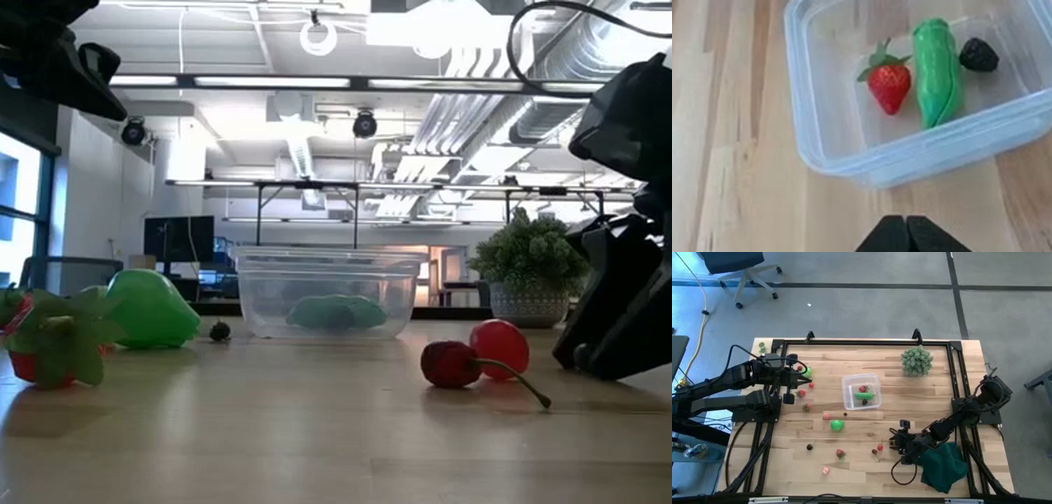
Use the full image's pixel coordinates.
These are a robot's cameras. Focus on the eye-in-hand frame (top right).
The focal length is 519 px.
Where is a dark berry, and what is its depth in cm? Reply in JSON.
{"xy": [979, 54], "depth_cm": 35.9}
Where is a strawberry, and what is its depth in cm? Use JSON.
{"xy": [889, 83], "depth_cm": 36.4}
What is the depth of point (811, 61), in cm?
36.5
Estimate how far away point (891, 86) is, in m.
0.364
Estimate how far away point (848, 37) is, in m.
0.417
